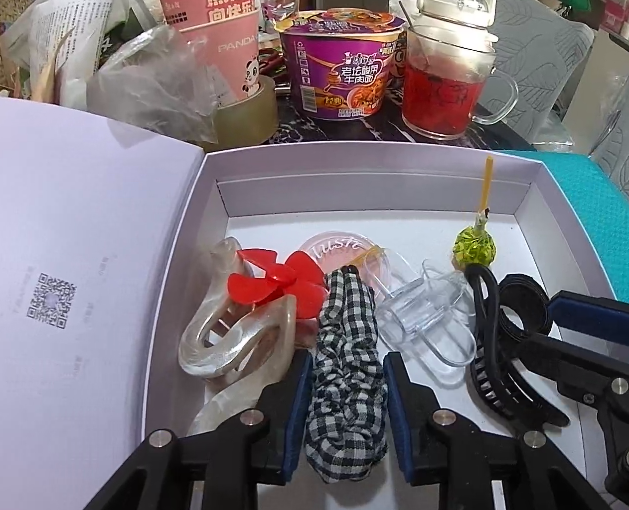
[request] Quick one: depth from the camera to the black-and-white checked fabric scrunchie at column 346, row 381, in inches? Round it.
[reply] 4 in.
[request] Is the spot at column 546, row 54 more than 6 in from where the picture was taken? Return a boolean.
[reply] True
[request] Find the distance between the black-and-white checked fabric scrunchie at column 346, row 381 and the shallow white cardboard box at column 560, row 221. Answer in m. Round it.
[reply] 0.16 m.
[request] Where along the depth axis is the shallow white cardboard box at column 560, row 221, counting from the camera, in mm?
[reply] 145 mm.
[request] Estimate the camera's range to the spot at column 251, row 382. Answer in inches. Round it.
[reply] 4 in.
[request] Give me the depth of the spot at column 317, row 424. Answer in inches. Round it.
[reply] 3 in.
